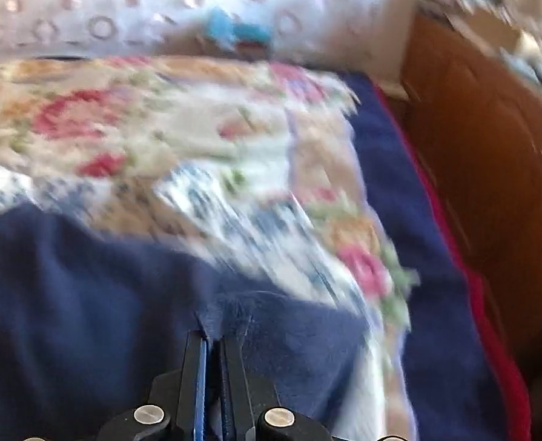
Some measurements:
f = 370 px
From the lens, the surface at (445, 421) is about 16.3 in away.
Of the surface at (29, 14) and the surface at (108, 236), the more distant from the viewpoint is the surface at (29, 14).
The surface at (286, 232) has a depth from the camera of 19.3 in.
